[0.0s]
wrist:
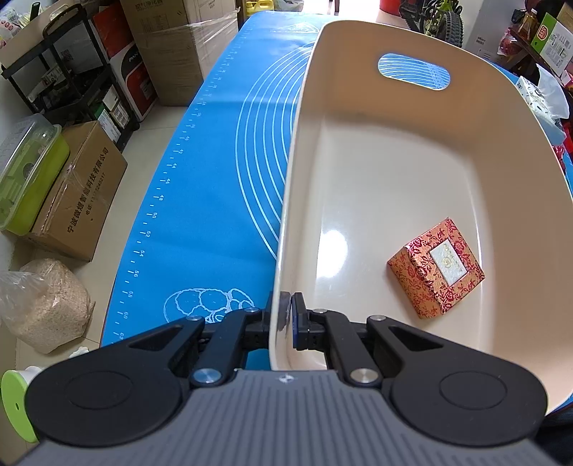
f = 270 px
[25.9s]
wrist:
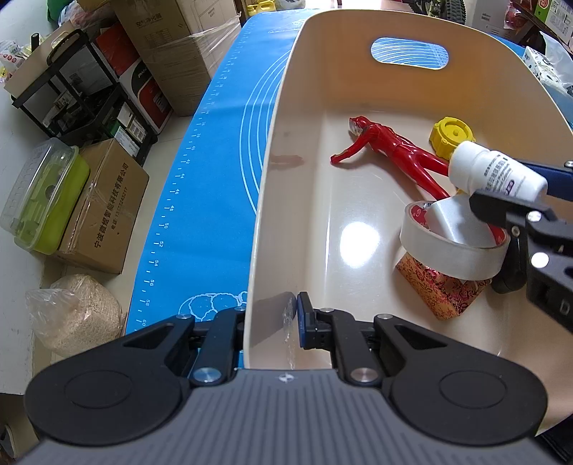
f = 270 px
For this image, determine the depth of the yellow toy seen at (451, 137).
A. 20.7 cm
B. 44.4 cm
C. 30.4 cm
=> A.
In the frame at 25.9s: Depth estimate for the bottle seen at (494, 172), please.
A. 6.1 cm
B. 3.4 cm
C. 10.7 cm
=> C.
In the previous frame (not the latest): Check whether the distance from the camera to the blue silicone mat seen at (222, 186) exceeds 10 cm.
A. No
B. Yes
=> B.
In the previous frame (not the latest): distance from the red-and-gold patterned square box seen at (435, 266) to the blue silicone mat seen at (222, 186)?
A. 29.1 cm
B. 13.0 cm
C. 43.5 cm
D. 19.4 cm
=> D.
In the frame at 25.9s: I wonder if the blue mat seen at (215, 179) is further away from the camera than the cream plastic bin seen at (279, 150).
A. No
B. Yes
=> B.
